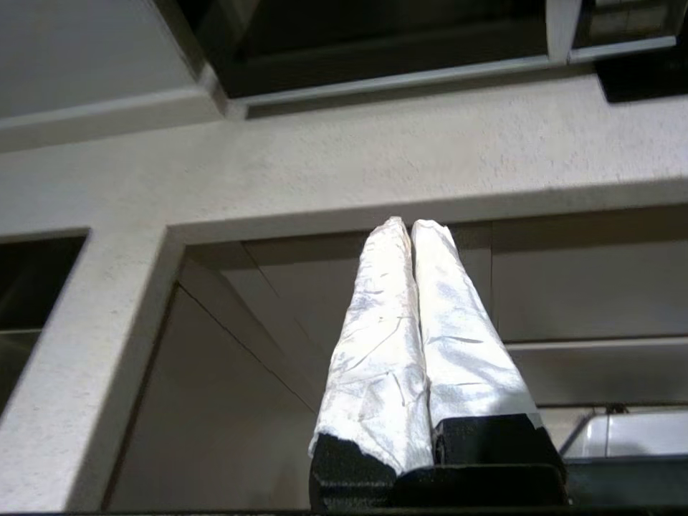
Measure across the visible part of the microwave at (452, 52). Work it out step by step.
True size ≈ 44.0 cm
Edge pixels: (203, 52), (633, 52)
Apparent size = 633 − 203 = 430 px
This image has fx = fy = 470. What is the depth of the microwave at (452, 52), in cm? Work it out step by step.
Distance from the camera = focal length × true size / apparent size = 470 × 44.0 / 430 = 48.1 cm
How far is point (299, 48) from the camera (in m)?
0.493
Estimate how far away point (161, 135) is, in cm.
60.7
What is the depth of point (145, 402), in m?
0.471
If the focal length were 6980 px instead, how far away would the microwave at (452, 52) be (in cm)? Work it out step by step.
Distance from the camera = focal length × true size / apparent size = 6980 × 44.0 / 430 = 714.2 cm
